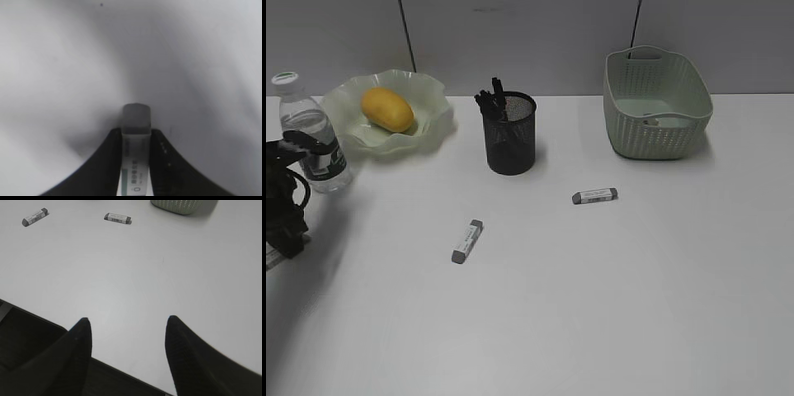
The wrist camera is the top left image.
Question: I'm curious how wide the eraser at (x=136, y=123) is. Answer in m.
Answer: 0.017 m.

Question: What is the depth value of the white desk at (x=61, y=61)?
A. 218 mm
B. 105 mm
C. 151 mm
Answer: B

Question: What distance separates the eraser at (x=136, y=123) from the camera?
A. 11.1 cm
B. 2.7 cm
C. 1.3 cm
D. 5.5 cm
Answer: A

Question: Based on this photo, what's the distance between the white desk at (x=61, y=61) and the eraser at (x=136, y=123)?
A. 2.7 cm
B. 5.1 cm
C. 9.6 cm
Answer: B

